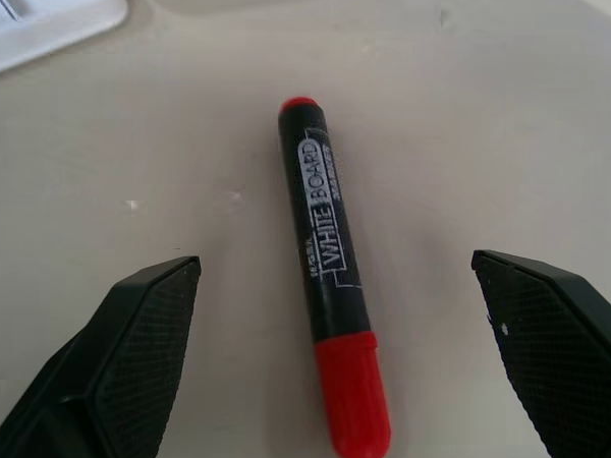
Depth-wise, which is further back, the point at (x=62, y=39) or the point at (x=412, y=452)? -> The point at (x=62, y=39) lies farther out.
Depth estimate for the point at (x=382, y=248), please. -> Around 15.1 cm.
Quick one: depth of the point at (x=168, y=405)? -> Estimated at 7.7 cm.
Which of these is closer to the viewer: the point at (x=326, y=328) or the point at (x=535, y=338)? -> The closer one is the point at (x=535, y=338).
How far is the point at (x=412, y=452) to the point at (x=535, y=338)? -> Approximately 6.2 cm.
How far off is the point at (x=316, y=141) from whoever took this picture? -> Somewhere near 14.9 cm.
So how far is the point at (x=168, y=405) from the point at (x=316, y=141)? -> About 10.2 cm, straight-line.
